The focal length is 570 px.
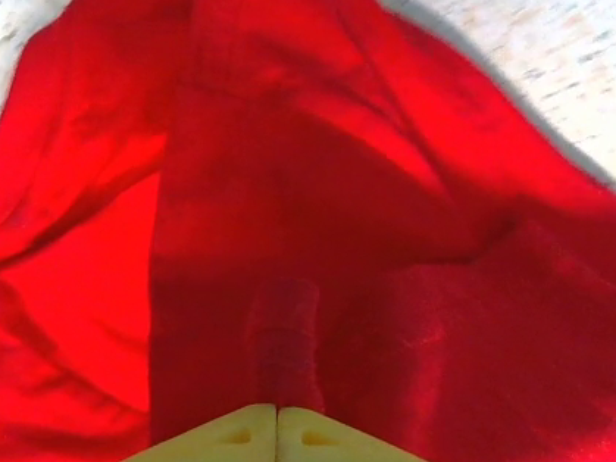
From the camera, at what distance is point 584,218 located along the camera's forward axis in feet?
0.783

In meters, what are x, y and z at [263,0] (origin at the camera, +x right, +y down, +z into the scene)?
(-0.016, -0.080, 0.197)

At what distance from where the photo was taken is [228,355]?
18.5 cm

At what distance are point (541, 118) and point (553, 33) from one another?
0.034m

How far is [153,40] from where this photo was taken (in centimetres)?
19.6

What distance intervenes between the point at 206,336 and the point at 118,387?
0.162 ft

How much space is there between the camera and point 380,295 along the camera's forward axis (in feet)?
0.707

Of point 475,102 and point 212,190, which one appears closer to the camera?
point 212,190

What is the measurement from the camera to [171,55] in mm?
198

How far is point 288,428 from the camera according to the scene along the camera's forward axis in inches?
3.18

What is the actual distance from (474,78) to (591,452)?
0.474 ft

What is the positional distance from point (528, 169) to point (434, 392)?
0.094m

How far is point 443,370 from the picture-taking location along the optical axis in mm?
214

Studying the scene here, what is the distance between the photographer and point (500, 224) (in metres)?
0.232

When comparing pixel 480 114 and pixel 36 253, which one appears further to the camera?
pixel 480 114

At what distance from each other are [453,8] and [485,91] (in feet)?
0.114

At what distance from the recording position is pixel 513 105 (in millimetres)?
230

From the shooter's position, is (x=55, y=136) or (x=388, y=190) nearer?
(x=55, y=136)

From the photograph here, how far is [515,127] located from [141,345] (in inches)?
6.55

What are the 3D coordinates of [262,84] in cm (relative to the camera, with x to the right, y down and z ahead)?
(-1.7, -5.2, 20.5)

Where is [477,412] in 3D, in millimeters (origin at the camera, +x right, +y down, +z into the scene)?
(61, 66, 212)
